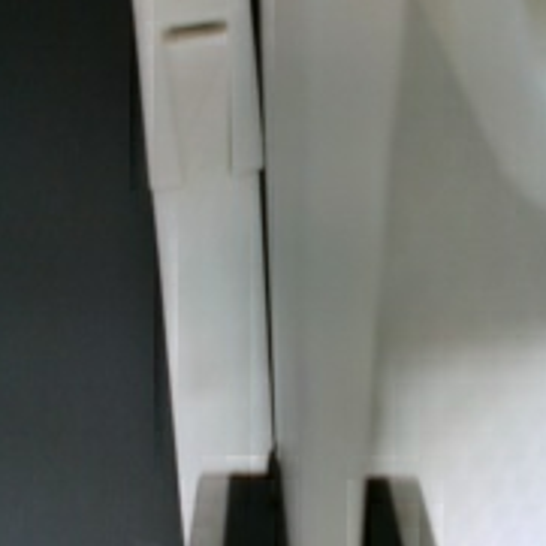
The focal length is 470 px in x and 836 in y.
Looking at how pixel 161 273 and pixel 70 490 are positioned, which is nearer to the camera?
pixel 161 273

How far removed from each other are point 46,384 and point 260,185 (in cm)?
6.5

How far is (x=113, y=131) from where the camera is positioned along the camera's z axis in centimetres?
11.3

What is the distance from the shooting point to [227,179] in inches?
3.69

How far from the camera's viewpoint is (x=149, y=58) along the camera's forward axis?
8.7 cm

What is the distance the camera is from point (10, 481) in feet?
0.406

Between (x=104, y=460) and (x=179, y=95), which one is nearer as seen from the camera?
(x=179, y=95)

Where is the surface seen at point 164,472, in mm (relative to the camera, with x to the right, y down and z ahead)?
(-29, 30, 130)

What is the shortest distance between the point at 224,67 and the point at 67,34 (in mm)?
42

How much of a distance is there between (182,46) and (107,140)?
0.112 feet

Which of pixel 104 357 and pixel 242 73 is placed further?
pixel 104 357

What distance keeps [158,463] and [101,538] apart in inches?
0.76

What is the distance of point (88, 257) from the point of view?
0.117 meters

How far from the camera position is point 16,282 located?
11.6cm

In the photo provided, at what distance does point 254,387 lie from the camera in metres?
0.103

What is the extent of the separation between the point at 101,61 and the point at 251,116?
0.134 feet

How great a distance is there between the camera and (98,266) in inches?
4.63

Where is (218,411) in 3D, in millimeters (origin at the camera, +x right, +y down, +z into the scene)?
(-12, 17, 102)

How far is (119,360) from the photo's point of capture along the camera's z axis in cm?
12.2

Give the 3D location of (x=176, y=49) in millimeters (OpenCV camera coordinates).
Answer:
(-18, -23, 88)
